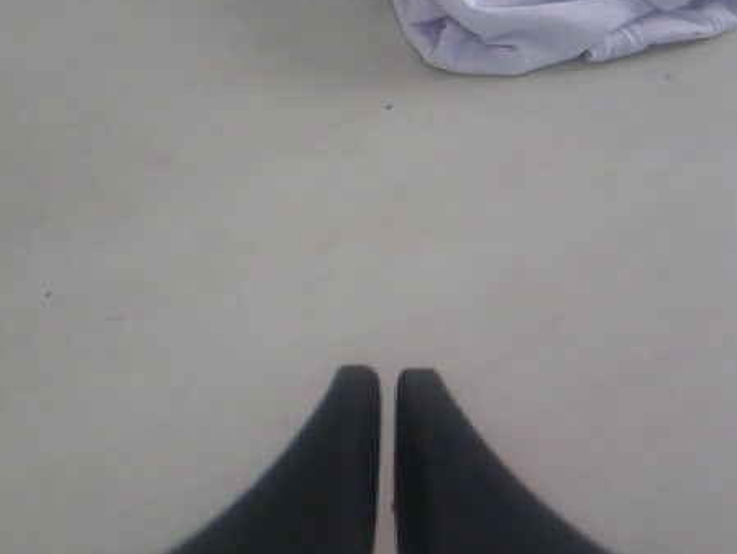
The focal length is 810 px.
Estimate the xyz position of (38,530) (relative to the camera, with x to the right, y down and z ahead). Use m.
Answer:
(-0.104, 0.080, 0.267)

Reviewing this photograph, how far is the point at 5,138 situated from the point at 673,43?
1.159ft

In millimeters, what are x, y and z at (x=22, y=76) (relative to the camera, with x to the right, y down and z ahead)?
(-154, -89, 367)

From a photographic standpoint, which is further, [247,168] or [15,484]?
[247,168]

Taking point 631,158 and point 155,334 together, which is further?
point 631,158

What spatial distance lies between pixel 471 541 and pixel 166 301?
25.4 centimetres

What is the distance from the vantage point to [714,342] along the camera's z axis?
0.346 meters

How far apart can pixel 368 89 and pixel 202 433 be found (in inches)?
7.46

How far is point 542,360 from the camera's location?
1.075 feet

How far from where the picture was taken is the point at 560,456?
30.6cm

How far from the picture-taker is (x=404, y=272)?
1.118ft

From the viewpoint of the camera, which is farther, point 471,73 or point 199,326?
point 471,73

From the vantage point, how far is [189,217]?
339 mm

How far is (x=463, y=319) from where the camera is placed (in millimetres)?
332

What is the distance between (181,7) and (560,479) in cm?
28.7

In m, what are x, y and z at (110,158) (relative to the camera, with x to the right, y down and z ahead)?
(-0.110, -0.051, 0.349)

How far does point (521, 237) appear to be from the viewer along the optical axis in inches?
14.18

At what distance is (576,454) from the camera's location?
1.010ft

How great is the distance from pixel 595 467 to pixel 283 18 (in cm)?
26.5

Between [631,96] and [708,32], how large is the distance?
0.077m

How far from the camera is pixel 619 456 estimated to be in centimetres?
31.1
